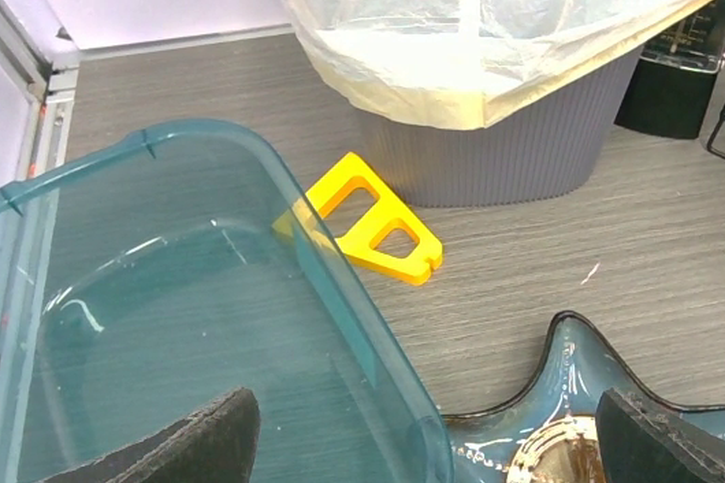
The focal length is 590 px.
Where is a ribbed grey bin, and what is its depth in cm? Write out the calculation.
Position in the image: (513, 162)
Opposite edges: (377, 171), (614, 119)
Apparent span = sqrt((614 - 377)**2 + (171 - 119)**2) = 243 px
Actual span ~ 18.6 cm
Depth = focal length * actual span / apparent span = 590 * 18.6 / 243 = 45.2 cm
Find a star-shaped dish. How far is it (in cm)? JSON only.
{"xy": [530, 476], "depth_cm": 38.2}
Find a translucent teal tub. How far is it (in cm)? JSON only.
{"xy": [115, 296], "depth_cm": 46.0}
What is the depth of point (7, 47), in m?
0.568
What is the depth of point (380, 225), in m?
0.465
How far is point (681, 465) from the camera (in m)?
0.100
